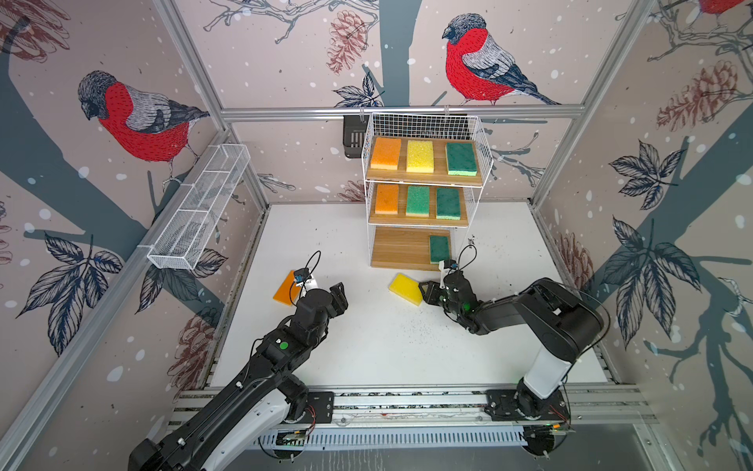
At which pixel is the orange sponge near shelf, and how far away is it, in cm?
(386, 201), 87.3 cm
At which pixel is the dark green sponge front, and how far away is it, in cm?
(448, 199), 86.1 cm
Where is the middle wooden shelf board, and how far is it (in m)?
(401, 218), 0.858 m
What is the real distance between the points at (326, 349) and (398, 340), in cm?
22.0
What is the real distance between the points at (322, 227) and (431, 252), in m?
0.444
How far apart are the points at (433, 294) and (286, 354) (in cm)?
45.7
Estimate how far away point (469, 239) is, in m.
1.110
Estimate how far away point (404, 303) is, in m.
0.942
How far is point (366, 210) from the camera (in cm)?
80.0
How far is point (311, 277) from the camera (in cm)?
70.3
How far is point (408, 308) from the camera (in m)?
0.927
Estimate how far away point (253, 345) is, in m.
0.530
